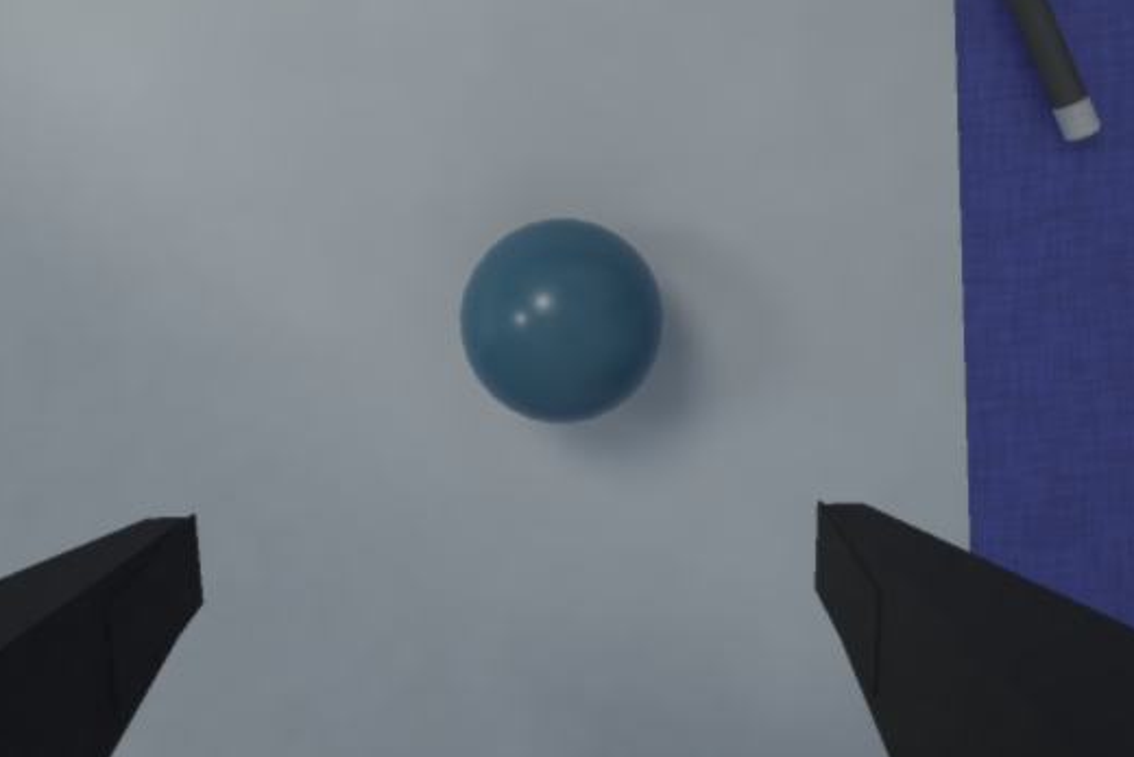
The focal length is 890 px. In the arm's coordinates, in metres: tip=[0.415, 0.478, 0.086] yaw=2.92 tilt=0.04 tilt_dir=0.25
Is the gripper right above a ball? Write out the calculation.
Ball: pixel (561, 321)
Going straight down, the gripper lands at: (546, 351)
Gap right in the picture: about 0.004 m
Gap up in the picture: about 0.009 m
Picture right, in the arm's axes = (cos(yaw), sin(yaw)) = (cos(2.92), sin(2.92)) = (-0.976, 0.220)
Picture up, in the arm's axes = (-sin(yaw), cos(yaw)) = (-0.220, -0.976)
Move = gap right * picture right + gap up * picture up = 0.004 * (-0.976, 0.220) + 0.009 * (-0.220, -0.976) = (-0.006, -0.008) m
Target = tip + move = (0.415, 0.478) + (-0.006, -0.008) = (0.409, 0.470) m
Length of the move = sqrt((-0.006)^2 + (-0.008)^2) = 0.010 m
Lined up (within 0.02 m)? 0.010 < 0.02, so yes
